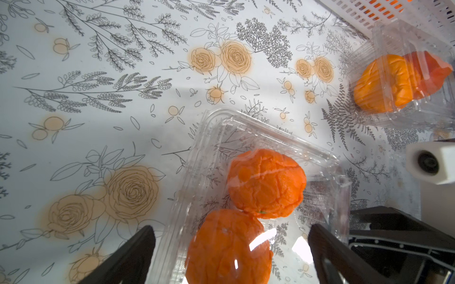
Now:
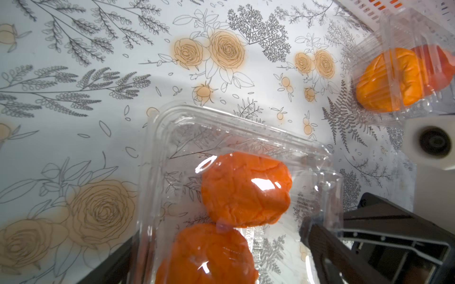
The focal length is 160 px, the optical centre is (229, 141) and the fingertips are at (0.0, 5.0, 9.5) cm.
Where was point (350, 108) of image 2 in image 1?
[348, 110]
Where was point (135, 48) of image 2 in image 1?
[159, 56]
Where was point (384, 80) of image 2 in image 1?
[378, 83]
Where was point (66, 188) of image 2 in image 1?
[104, 171]
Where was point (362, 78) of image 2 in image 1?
[359, 82]
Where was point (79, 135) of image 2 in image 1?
[115, 127]
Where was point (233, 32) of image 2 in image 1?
[241, 42]
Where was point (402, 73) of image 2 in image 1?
[395, 77]
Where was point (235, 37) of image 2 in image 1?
[242, 46]
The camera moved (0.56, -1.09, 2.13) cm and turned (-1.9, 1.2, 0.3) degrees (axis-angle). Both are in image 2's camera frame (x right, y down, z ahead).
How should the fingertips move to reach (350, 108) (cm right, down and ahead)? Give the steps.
In image 1: (348, 110)
Lens distortion: small
Corrected for the turn = (348, 110) rotated by (1.9, -1.2, -0.3) degrees = (344, 104)
Disparity in x = 344 - 350 = -6 px, too small to triangulate
Depth by eye ≈ 23.4 cm
Right of the camera ≈ 17.7 cm
Down from the camera ≈ -4.4 cm
Offset = (right, down, depth) - fingertips = (17.7, -4.4, 23.4) - (0.0, 5.0, 9.5) = (17.7, -9.4, 13.9) cm
Between the fingers? no
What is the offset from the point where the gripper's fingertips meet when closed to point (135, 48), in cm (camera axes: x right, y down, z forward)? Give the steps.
In image 1: (159, 56)
Lens distortion: small
Corrected for the turn = (159, 56) rotated by (1.9, -1.2, -0.3) degrees = (153, 49)
Disparity in x = 153 - 135 = 18 px
Pixels from centre = 153 - 229 = -76 px
Depth = (focal length · move right - pixels from centre · move ahead) / disparity = (160 · 0.56 - (-76) · 2.13) / 18 = (89.6 - (-161.88)) / 18 = 251.48 / 18 = 14.0 cm
Right of the camera ≈ -8.3 cm
Down from the camera ≈ -7.7 cm
Offset = (right, down, depth) - fingertips = (-8.3, -7.7, 14.0) - (0.0, 5.0, 9.5) = (-8.3, -12.7, 4.5) cm
Between the fingers? no
